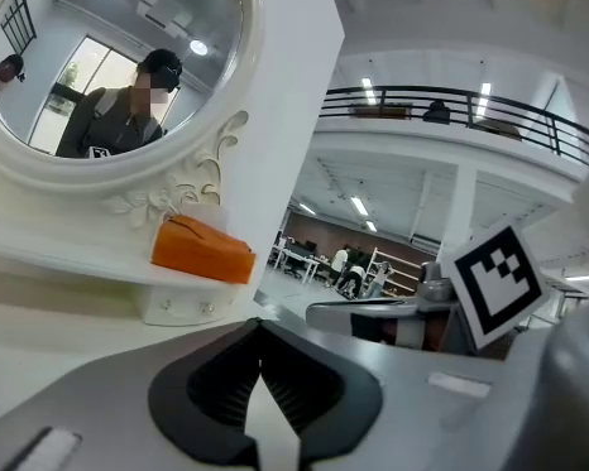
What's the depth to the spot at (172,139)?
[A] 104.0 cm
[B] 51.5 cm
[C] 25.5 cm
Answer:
[C] 25.5 cm
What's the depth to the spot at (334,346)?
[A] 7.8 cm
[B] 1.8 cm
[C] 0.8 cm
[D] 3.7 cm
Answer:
[A] 7.8 cm
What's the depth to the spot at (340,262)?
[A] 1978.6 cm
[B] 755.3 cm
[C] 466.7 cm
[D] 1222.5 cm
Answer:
[C] 466.7 cm
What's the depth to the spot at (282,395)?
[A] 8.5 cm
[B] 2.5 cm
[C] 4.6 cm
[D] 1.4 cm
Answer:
[A] 8.5 cm
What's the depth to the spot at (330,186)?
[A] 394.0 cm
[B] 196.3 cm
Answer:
[A] 394.0 cm
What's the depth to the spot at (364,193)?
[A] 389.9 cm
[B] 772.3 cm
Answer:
[A] 389.9 cm
